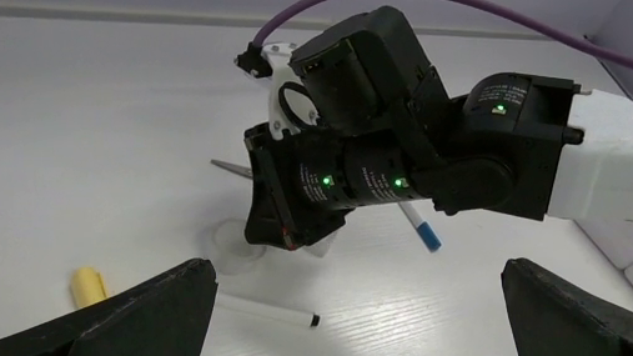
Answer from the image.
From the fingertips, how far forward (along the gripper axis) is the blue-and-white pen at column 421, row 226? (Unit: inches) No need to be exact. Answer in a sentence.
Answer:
The remaining forward travel before the fingers are even with the blue-and-white pen at column 421, row 226 is 9 inches.
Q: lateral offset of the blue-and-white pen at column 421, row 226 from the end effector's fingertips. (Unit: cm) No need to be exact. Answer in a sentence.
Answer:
The lateral shift required before the jaws line up with the blue-and-white pen at column 421, row 226 is 5 centimetres right.
